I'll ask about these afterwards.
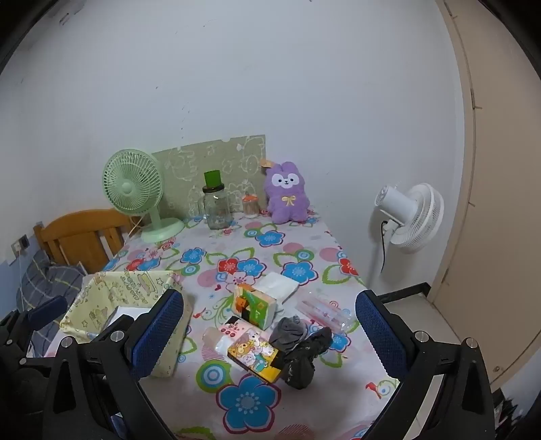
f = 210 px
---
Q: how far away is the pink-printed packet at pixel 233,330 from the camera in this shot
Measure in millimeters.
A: 312 millimetres
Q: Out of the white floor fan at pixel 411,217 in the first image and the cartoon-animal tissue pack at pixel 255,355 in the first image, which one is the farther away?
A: the white floor fan
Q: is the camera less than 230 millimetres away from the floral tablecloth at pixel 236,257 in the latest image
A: nope
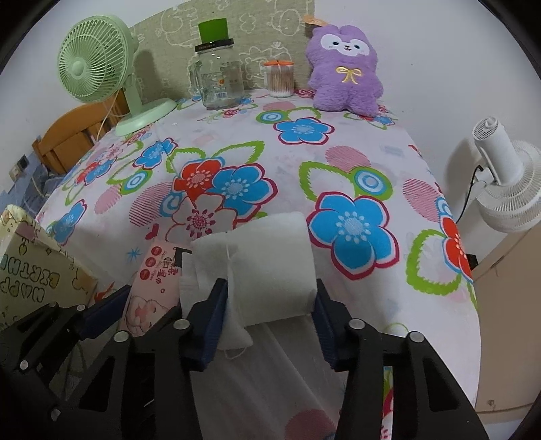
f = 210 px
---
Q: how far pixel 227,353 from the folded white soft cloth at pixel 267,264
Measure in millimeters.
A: 62 millimetres
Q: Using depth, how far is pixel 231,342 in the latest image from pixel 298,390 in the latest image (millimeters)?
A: 50 millimetres
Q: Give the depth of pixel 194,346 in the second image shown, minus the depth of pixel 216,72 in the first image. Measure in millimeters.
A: -499 millimetres
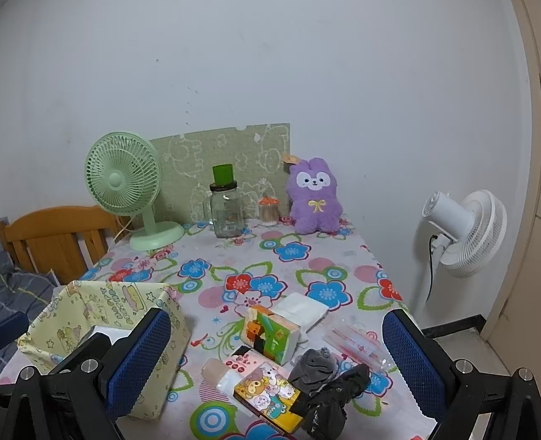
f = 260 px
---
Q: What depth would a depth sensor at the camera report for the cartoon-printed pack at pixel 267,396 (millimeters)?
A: 211 millimetres
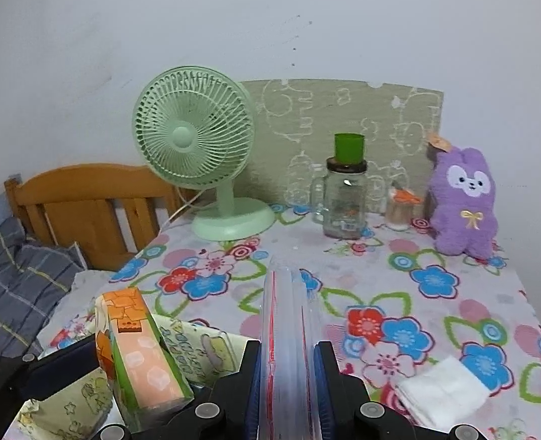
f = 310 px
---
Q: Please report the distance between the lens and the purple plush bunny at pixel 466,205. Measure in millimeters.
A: 474 millimetres
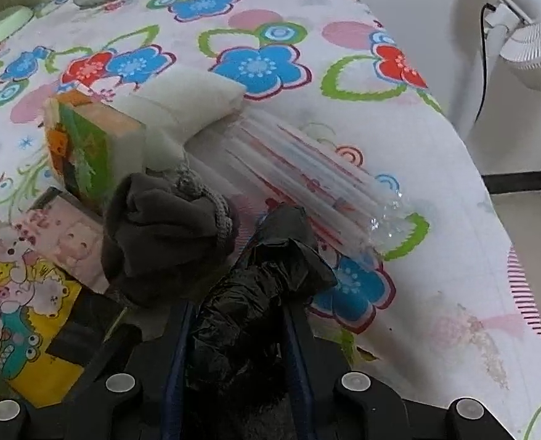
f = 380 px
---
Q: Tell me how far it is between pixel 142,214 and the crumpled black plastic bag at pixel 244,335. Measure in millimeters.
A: 56 millimetres
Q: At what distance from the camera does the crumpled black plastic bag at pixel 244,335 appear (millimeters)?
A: 104 millimetres
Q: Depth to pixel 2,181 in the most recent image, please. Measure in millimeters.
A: 225 millimetres
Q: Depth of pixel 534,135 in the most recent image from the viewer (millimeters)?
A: 910 millimetres
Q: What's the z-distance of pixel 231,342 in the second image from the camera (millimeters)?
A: 103 millimetres
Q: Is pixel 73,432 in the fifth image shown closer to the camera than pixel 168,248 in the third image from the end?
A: yep
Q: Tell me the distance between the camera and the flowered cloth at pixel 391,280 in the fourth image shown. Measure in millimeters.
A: 442 millimetres
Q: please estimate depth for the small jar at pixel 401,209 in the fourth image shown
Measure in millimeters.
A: 564 millimetres
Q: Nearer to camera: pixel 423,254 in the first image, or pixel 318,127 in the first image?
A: pixel 318,127 in the first image
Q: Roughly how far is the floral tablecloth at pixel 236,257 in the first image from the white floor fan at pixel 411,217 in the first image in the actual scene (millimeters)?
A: 631 millimetres
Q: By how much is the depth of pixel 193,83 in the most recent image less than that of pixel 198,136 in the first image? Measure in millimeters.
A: 444 millimetres
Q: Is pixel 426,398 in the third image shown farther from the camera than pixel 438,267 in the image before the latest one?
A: nope
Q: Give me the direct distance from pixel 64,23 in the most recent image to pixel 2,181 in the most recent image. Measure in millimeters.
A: 321 millimetres
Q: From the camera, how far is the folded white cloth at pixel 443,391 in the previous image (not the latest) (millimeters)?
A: 233 millimetres
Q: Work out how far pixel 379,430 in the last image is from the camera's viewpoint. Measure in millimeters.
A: 63 millimetres
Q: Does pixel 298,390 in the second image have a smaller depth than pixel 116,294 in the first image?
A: yep
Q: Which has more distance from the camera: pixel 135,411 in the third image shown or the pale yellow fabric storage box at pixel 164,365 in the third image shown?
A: the pale yellow fabric storage box at pixel 164,365 in the third image shown
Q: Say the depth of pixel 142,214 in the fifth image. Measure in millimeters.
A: 128 millimetres
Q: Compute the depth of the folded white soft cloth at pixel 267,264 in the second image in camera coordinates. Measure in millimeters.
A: 109 millimetres
